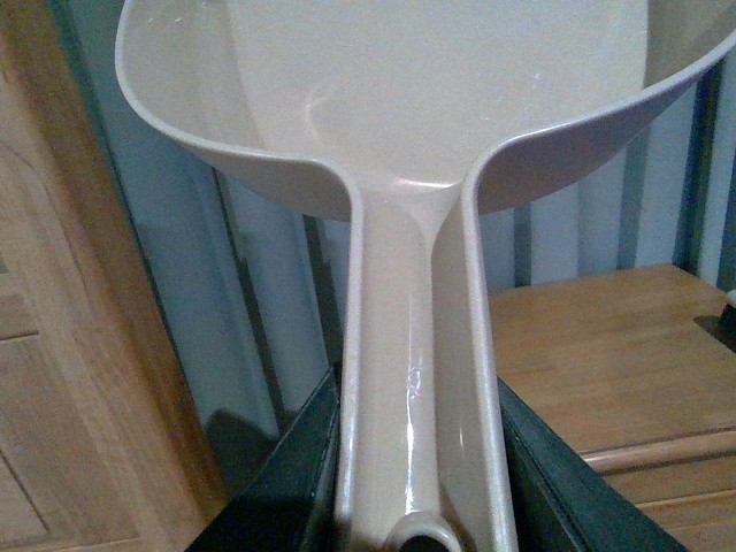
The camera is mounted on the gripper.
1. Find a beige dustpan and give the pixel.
x=392, y=104
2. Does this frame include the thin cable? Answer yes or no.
no
